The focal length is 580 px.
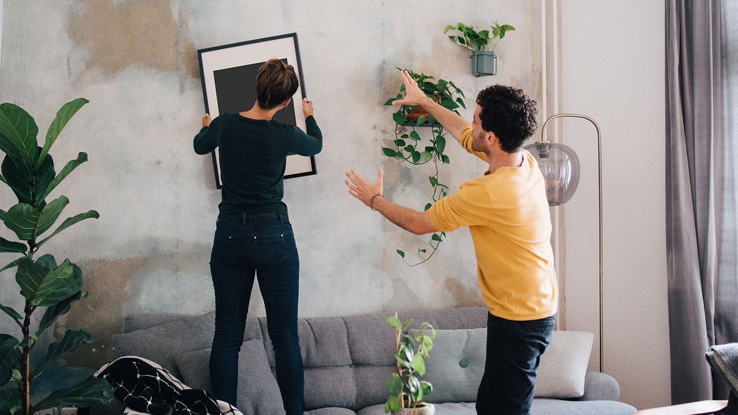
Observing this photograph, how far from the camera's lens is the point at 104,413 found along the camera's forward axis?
2322mm

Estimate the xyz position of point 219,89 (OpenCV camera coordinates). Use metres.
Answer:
(-0.78, -0.62, 3.05)

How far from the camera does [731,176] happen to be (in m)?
2.70

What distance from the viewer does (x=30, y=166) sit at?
2158 mm

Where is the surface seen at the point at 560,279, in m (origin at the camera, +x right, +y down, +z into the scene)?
(1.20, 0.45, 3.64)

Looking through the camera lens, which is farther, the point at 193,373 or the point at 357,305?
the point at 357,305

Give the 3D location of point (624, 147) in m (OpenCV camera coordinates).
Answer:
(1.45, -0.34, 3.29)

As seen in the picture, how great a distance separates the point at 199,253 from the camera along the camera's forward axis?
121 inches

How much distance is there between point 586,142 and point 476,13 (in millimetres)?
1031

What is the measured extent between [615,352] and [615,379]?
0.19 m

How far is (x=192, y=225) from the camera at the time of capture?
3062 millimetres

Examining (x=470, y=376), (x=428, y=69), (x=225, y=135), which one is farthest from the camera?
(x=428, y=69)

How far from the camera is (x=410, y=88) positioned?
2.67 meters

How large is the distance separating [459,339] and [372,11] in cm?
189

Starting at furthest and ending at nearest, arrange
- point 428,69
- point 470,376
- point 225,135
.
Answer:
point 428,69
point 470,376
point 225,135

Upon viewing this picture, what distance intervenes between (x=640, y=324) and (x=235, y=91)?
2530 millimetres

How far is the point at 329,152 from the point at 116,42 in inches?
48.9

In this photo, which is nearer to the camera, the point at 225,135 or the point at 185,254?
the point at 225,135

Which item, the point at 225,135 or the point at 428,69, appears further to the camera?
the point at 428,69

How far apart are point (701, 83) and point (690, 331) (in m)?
1.18

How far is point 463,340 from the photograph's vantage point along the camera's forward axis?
9.80 ft

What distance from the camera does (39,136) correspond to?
9.56 feet

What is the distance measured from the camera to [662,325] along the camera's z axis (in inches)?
122
